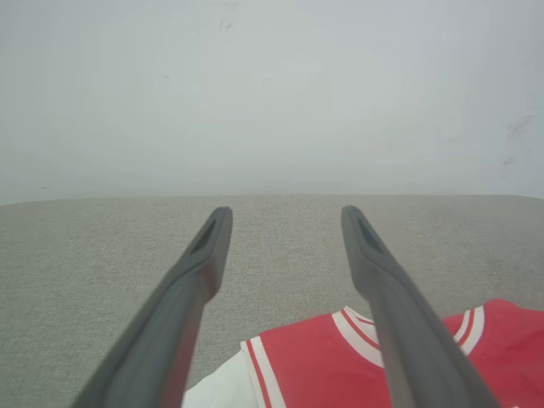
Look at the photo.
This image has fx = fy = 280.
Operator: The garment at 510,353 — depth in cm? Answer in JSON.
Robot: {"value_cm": 19.2}
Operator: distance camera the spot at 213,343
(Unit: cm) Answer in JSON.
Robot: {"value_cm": 23.8}
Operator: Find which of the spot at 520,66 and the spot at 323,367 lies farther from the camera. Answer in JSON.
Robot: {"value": "spot at 520,66"}
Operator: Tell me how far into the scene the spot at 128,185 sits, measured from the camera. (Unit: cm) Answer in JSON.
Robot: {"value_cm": 60.4}
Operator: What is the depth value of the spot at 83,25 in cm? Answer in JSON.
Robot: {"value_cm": 45.6}
